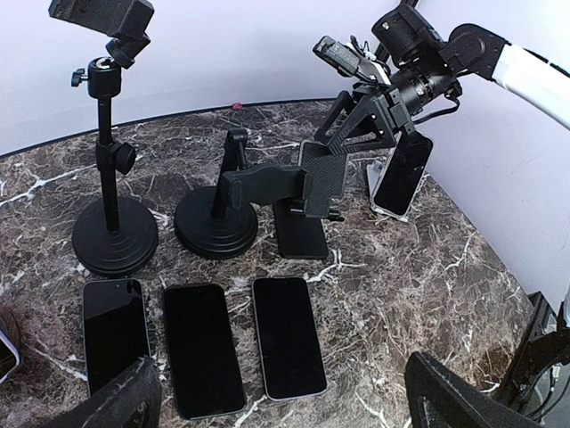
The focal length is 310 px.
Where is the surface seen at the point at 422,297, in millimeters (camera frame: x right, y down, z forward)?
(225, 127, 426)

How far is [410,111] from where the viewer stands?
13.12 inches

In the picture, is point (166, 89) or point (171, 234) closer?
point (171, 234)

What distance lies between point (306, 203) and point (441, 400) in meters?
0.320

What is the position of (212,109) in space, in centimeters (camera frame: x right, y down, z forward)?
(-12.8, -20.8, 56.9)

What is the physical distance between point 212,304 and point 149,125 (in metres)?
0.338

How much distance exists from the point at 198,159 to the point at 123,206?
6.10 inches

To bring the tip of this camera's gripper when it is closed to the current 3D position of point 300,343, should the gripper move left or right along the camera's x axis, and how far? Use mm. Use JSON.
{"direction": "right", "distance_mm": 24}

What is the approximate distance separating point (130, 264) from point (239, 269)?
0.132 metres

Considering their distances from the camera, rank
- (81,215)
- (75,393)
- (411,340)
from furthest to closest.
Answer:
(411,340) → (81,215) → (75,393)

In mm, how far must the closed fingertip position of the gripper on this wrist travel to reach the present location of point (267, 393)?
228

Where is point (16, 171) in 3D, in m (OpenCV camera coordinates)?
(-0.400, -0.066, 0.346)

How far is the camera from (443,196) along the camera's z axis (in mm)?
622

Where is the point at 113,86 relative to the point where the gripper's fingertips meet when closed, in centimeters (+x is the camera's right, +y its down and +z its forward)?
(-12.8, -15.3, 10.4)

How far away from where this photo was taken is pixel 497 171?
579mm

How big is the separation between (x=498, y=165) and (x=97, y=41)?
826mm

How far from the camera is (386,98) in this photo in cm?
30.3

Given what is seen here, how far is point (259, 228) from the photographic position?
421mm

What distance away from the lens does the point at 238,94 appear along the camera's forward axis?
0.606 metres

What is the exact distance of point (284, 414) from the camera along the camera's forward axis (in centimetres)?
27.5

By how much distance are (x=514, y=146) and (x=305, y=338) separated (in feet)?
2.004

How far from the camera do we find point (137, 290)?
30.4 centimetres

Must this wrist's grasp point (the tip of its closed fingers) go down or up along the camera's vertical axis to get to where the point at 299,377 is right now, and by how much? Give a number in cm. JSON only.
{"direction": "down", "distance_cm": 12.2}

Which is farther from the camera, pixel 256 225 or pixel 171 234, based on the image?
pixel 256 225

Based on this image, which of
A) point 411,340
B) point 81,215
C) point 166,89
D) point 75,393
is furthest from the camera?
point 166,89

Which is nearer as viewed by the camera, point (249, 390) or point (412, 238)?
point (249, 390)

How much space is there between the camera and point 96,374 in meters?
0.237
